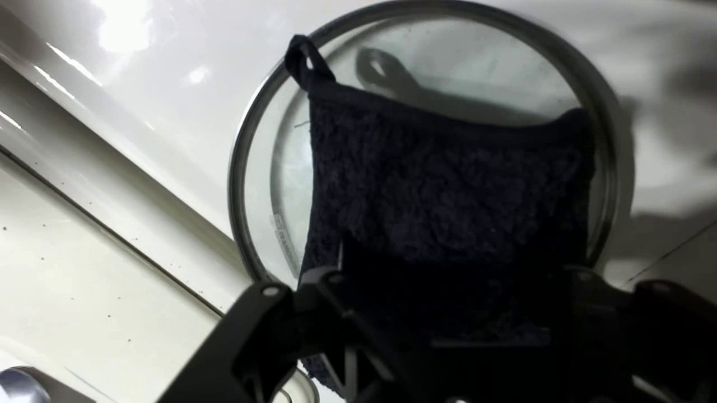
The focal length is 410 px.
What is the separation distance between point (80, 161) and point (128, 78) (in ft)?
0.18

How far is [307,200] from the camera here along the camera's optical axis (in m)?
0.23

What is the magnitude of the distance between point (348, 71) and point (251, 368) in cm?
15.1

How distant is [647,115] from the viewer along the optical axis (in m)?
0.21

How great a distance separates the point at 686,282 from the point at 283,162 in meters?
0.24

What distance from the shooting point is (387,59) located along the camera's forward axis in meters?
0.20

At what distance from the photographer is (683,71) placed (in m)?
0.20

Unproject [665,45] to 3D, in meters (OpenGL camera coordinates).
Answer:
(0.143, 0.074, -0.193)

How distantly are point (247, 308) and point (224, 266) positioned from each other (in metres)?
0.15

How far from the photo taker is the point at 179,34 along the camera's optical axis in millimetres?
199

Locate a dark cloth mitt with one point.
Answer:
(448, 184)

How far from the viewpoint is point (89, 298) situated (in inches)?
9.76

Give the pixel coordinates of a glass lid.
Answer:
[288, 168]

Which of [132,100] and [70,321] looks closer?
[132,100]

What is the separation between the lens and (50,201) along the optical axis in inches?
8.95

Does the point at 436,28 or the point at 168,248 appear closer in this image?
the point at 436,28

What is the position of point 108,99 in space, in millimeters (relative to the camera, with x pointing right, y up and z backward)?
(-131, 54, -214)

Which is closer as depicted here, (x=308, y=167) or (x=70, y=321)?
(x=308, y=167)

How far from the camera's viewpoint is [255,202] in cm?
23.2
